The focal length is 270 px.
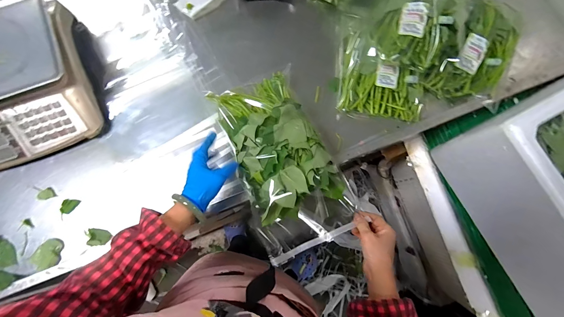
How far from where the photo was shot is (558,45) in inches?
27.83

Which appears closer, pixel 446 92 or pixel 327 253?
pixel 446 92

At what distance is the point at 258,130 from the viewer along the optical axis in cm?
53.0

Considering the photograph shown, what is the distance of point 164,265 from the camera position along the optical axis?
1.295 meters

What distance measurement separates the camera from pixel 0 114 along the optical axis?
0.574m

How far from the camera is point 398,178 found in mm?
1096

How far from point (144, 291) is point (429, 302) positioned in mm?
1090

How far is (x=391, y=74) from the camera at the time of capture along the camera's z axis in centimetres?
61.0

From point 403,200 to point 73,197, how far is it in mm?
1102

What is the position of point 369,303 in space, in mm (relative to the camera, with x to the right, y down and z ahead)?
(136, 225, 413)

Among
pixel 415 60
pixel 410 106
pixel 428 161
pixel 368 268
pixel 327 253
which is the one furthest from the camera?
pixel 327 253

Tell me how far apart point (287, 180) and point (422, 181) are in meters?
0.514

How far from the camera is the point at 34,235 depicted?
1.984 feet

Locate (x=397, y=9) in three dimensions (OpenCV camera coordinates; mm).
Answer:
(251, -321, 574)

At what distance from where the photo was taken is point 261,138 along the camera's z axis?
527 mm

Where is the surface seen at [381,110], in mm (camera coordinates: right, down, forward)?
(233, -113, 624)

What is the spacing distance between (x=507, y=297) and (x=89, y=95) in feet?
3.891

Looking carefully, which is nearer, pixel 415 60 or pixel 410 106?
pixel 415 60

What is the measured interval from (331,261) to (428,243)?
485 mm

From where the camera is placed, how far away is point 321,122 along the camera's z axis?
628 mm

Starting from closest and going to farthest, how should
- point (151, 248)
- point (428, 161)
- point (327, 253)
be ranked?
point (151, 248) < point (428, 161) < point (327, 253)

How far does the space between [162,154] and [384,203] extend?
3.080 feet

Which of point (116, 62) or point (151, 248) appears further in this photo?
point (116, 62)
